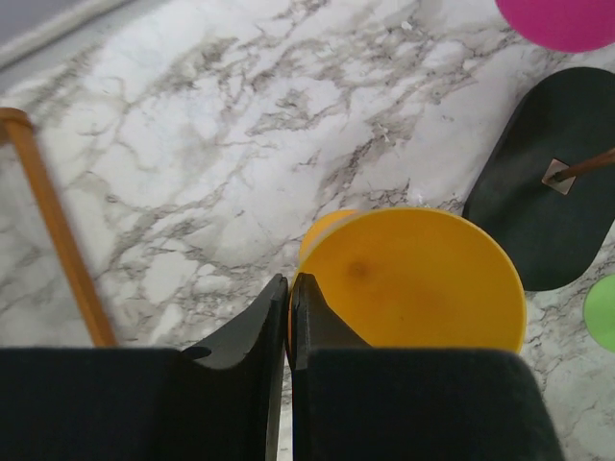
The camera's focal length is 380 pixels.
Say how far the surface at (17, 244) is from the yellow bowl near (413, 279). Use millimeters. about 387 mm
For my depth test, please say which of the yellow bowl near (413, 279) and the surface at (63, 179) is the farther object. the surface at (63, 179)
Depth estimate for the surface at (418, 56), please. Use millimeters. about 370 mm
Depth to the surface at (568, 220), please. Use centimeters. about 33.6 cm
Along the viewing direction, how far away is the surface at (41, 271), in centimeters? about 36.4 cm
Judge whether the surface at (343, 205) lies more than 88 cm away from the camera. no
